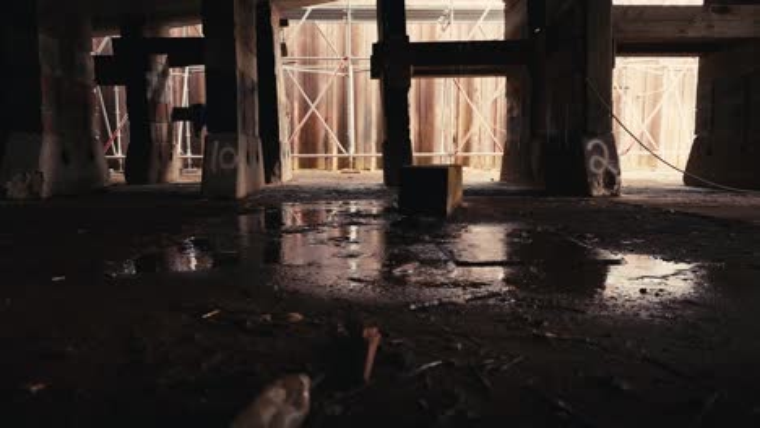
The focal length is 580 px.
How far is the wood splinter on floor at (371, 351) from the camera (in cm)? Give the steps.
Edge pixels: (369, 326), (369, 380)
True size ≈ 12.6 cm
Size in pixels = 380 - 326 = 54 px
Distance = focal length * true size / size in pixels = 580 * 12.6 / 54 = 135.3 cm
